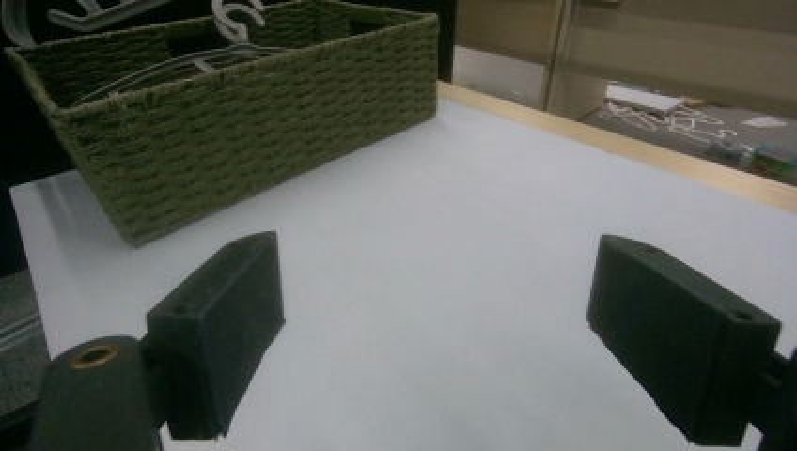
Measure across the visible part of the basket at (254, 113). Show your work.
Real span ≈ 37.6 cm
Edge pixels: (65, 149), (437, 64)
Span in the image = √((437 − 65)² + (149 − 64)²) = 382 px
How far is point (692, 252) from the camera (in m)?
0.310
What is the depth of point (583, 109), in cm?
204.0
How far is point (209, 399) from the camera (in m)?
0.067
